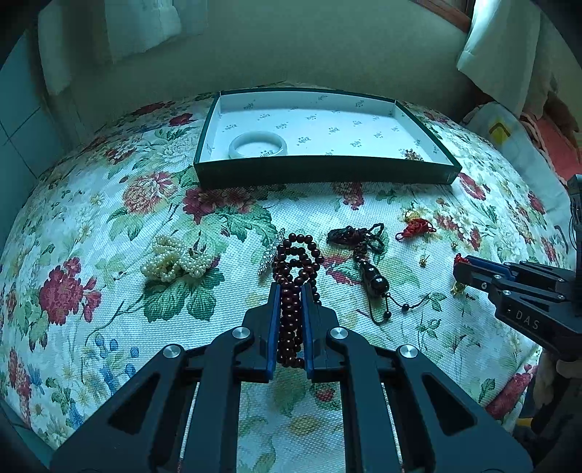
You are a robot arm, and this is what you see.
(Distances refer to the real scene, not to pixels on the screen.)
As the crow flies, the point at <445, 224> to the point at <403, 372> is 22.2 cm.
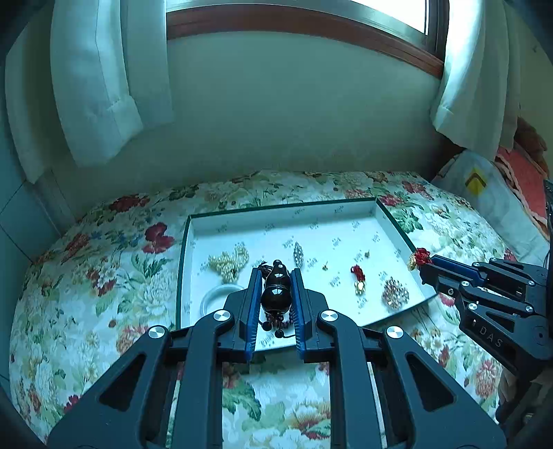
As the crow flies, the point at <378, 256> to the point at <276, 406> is 26.0 cm.
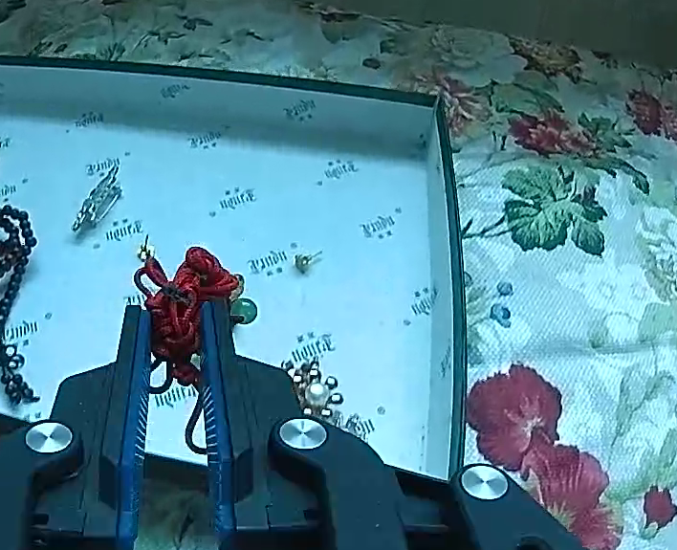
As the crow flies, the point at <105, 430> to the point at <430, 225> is 23.9 cm.
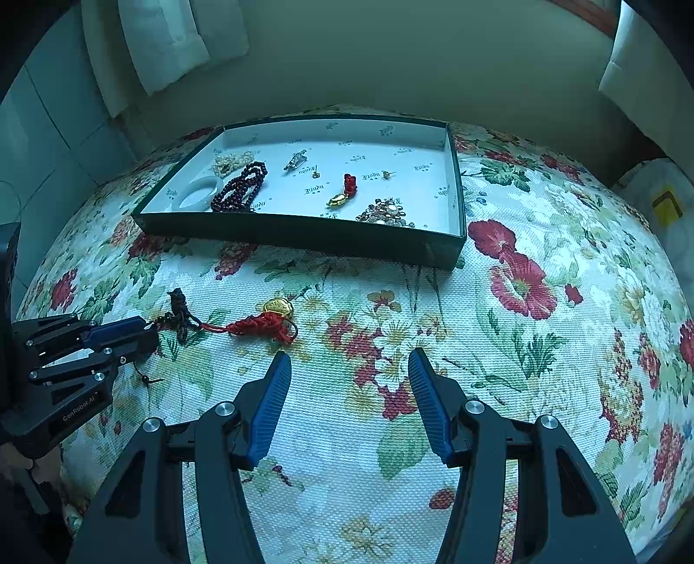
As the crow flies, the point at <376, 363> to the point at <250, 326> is 8.2 cm.
